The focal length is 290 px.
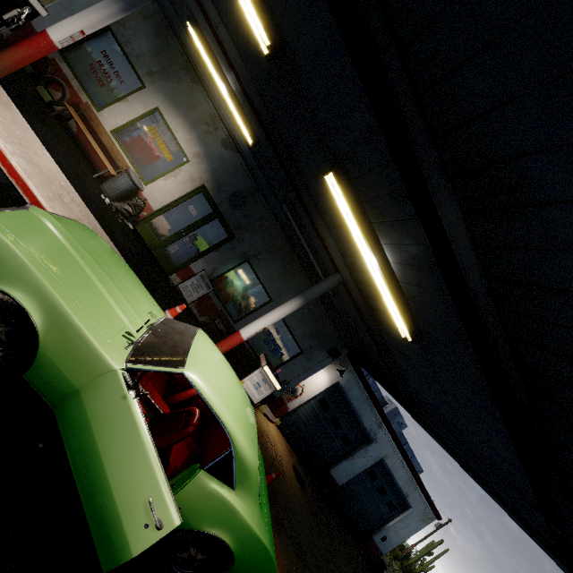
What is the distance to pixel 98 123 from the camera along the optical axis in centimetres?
819

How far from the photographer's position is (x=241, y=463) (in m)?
3.23

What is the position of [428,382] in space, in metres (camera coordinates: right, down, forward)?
(2.75, 1.86, 5.54)

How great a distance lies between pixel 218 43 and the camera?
5.31 meters

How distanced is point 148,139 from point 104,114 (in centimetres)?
128

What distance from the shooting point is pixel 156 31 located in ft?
26.9

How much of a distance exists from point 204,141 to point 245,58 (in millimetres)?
4247

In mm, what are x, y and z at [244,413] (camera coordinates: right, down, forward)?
(-543, 1651, 3734)

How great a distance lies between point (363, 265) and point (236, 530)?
13.9ft

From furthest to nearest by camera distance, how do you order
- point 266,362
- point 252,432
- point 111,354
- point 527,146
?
point 266,362 > point 252,432 > point 111,354 > point 527,146

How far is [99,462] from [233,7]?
6.13 meters

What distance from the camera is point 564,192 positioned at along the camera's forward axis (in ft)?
5.46

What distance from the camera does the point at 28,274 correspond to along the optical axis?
7.82 feet

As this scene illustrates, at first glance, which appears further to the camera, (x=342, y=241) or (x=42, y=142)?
(x=42, y=142)

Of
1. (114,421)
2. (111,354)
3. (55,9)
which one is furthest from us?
(55,9)

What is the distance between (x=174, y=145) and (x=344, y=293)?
6837mm

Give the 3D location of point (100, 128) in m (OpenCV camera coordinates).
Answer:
(-5.33, -4.53, 8.22)

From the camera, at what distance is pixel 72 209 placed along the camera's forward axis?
5.30 m

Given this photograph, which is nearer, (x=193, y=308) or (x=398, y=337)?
(x=398, y=337)

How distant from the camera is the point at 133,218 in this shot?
890 cm

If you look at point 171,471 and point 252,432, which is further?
point 252,432

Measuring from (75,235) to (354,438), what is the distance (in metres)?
13.4

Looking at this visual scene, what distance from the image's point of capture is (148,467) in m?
2.38
